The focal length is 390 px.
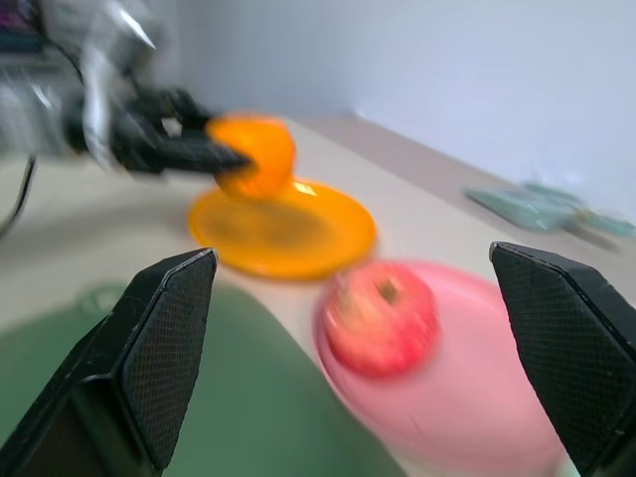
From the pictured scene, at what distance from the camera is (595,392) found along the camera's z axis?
64mm

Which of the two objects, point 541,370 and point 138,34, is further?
point 138,34

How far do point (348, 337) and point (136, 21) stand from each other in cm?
24.7

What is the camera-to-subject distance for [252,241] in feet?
1.30

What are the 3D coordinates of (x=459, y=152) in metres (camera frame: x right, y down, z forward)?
(0.265, -0.154, 0.706)

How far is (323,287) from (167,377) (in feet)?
0.93

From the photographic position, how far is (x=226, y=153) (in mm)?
276

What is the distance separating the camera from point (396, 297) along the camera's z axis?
9.84 inches

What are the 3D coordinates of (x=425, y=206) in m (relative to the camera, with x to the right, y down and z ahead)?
(0.153, -0.043, 0.532)

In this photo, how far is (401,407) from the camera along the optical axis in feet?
0.82

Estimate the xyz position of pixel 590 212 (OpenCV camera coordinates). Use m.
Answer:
(0.386, -0.035, 0.539)

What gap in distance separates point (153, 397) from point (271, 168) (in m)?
0.25

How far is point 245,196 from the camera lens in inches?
12.31

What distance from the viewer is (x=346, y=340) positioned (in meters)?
0.24

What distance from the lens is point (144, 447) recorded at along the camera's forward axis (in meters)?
0.06

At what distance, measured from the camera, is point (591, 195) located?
558 mm

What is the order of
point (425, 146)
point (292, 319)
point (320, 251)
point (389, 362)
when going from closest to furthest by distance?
1. point (389, 362)
2. point (292, 319)
3. point (320, 251)
4. point (425, 146)

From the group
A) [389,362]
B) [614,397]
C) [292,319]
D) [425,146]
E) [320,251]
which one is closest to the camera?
[614,397]

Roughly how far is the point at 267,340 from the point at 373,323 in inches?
3.40

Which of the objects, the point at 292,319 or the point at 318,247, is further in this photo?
the point at 318,247

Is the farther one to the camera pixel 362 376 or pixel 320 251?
pixel 320 251

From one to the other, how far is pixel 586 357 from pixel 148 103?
30.5cm

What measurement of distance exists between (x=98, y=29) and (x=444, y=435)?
335 millimetres
